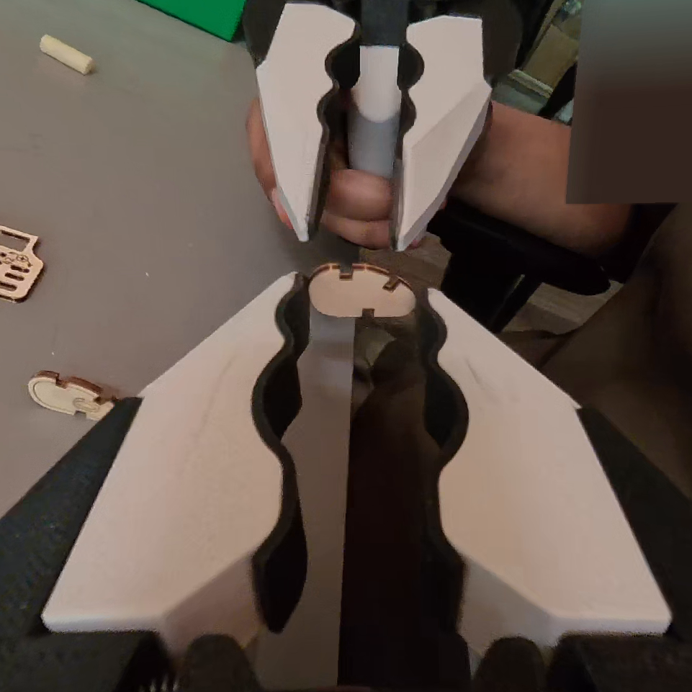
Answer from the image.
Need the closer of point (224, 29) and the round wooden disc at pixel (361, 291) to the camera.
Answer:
round wooden disc at pixel (361, 291)
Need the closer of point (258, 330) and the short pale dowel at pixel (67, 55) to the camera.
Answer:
point (258, 330)
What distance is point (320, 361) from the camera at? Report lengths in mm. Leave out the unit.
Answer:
252
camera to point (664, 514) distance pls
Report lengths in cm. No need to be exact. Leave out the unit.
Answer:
7
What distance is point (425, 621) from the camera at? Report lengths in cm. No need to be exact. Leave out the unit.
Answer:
19
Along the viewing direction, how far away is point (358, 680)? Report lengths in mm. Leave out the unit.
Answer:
172
